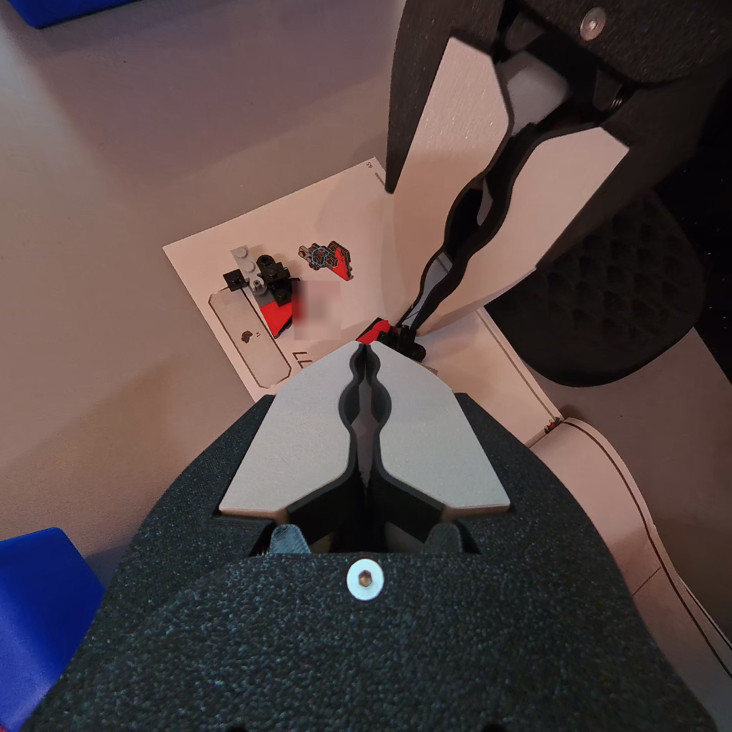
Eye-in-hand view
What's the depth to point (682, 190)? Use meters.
0.188 meters

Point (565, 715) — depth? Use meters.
0.037 meters

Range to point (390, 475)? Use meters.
0.071 meters

